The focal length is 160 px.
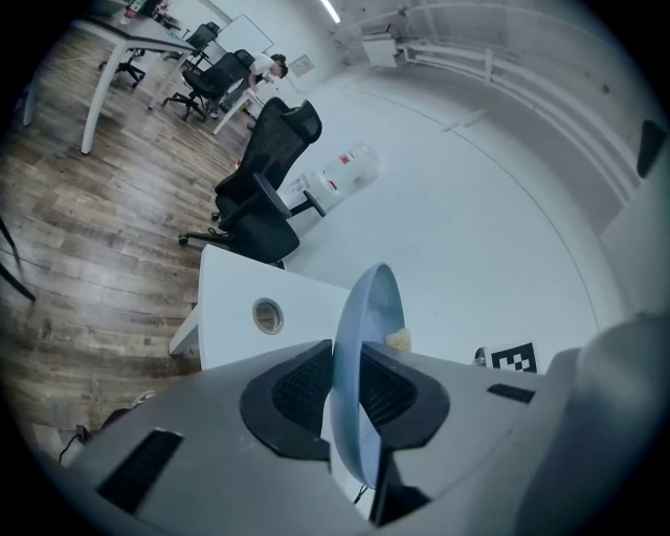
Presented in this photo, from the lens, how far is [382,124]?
4.486 ft

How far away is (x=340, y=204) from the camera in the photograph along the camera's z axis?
4.366 feet

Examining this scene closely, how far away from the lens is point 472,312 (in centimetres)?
72.4

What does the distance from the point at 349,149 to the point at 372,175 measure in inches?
11.52

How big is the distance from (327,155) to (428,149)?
43.18 inches

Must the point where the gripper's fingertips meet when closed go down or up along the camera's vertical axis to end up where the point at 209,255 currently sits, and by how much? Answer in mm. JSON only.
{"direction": "up", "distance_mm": 68}

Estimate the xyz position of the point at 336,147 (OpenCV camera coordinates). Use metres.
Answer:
(-0.031, -1.375, 1.585)

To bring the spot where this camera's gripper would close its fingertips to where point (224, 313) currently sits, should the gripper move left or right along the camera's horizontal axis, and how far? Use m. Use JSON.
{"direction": "left", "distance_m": 0.167}

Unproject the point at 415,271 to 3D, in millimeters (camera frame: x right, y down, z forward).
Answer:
(476, 41, 935)

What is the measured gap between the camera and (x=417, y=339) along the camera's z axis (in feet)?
2.724

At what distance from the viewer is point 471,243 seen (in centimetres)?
80.5

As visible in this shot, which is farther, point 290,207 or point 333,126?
point 333,126

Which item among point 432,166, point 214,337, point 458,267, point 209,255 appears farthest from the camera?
point 432,166

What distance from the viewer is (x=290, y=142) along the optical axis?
2.622ft

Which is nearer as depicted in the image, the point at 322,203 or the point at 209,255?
the point at 209,255

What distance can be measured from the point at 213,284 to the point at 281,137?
2.991 ft

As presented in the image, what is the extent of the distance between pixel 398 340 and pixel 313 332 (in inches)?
7.39

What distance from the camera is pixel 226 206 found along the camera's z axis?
2.271 ft

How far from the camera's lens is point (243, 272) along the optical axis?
24.8 cm

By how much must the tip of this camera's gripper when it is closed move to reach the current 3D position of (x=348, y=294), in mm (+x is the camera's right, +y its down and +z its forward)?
(28, 66, 522)

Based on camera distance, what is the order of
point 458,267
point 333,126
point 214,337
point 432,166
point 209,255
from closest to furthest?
point 214,337 < point 209,255 < point 458,267 < point 432,166 < point 333,126

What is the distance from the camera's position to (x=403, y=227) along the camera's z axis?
40.71 inches

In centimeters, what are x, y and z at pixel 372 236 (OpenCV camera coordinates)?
(24.0, -21.3, 112.8)

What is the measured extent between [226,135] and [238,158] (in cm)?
50.3

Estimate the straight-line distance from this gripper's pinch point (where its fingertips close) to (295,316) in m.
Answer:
0.229

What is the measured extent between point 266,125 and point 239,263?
2.505 ft

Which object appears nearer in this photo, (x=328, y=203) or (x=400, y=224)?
(x=400, y=224)
